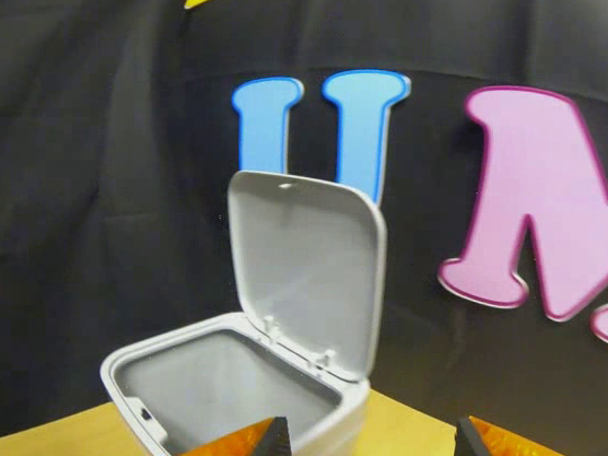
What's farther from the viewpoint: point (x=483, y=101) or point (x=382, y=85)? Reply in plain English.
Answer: Point (x=382, y=85) lies farther out.
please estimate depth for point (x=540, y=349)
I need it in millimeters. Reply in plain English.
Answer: Somewhere near 322 millimetres.
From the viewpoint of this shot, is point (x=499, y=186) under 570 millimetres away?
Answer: yes
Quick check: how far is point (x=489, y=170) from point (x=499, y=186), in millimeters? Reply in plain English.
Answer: Looks like 23 millimetres.
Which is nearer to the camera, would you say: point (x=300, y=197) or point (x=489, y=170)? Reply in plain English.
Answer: Point (x=300, y=197).
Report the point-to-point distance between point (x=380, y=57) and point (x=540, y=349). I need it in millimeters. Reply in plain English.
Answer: About 467 millimetres apart.
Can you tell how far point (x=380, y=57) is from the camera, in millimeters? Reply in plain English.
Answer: Around 405 millimetres.
